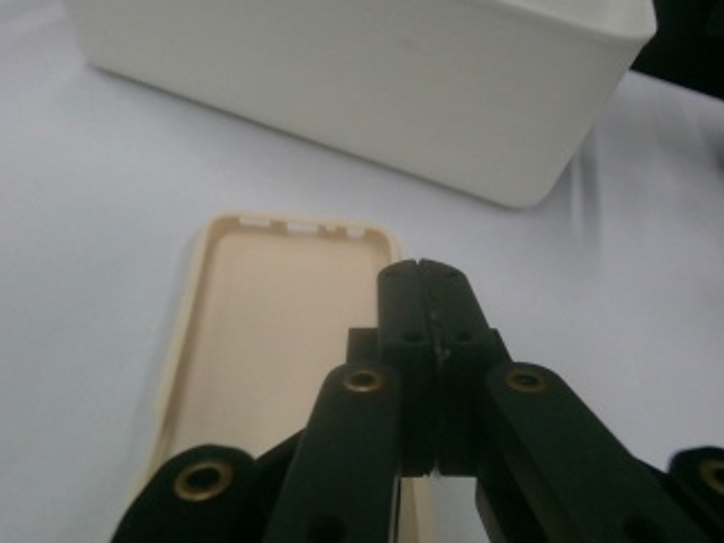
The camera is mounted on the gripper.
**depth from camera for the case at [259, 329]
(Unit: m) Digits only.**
0.181

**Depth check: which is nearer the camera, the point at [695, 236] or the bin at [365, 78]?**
bin at [365, 78]

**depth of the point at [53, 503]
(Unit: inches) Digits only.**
5.3

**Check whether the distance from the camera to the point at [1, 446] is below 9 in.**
yep

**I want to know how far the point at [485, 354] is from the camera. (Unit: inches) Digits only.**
2.5

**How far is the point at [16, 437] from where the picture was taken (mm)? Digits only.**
143

